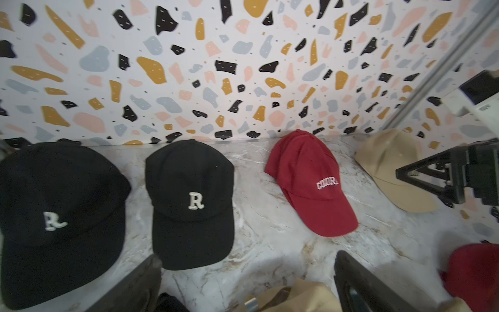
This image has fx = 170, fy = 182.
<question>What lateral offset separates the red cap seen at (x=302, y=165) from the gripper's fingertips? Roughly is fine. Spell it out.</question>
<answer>right: thirteen centimetres</answer>
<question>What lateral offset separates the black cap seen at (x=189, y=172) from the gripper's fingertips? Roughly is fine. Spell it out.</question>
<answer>left: eleven centimetres</answer>
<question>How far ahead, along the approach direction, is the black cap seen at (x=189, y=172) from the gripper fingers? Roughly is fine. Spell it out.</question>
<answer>twenty-three centimetres</answer>
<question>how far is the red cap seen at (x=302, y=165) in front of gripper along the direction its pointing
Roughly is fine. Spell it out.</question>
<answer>thirty-one centimetres</answer>
